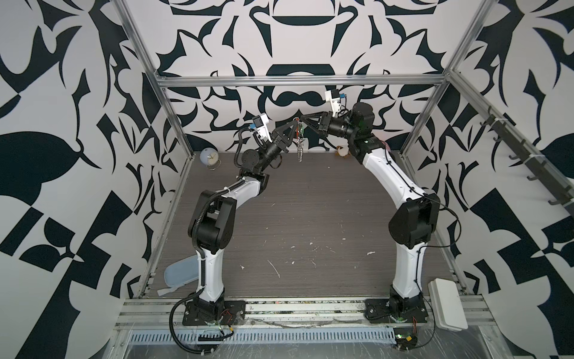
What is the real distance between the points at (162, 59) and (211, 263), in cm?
81.8
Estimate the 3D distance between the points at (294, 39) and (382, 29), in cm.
32.3
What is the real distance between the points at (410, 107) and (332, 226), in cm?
68.0
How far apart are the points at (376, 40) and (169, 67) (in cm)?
82.3
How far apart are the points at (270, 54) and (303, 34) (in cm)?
14.6
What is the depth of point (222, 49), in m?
0.874
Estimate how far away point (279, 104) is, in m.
1.072
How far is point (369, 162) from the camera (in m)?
0.644
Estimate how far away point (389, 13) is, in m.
0.794
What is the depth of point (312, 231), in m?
0.954
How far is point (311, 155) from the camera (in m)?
1.279
